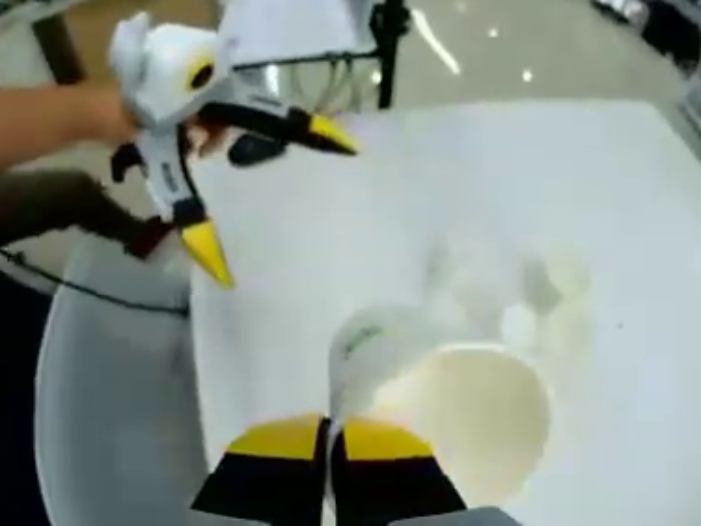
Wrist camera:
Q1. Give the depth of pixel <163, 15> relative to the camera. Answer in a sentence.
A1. I'd estimate 145.5 cm.

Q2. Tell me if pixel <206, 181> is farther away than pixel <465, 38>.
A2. nope

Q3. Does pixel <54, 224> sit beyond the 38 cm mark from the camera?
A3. yep

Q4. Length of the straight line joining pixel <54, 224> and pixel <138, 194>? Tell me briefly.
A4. Close to 79.8 cm.

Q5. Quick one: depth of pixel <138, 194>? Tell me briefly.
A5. Close to 158.3 cm.

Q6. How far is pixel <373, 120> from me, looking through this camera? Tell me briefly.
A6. About 68.3 cm from the camera.

